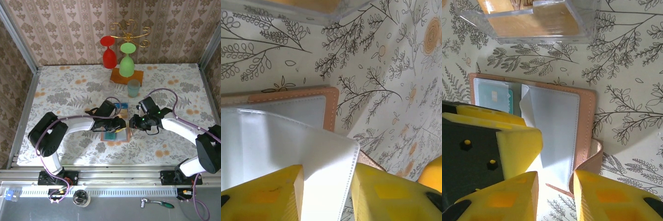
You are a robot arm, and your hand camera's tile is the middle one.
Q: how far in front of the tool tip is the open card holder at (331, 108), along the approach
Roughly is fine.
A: about 4 centimetres
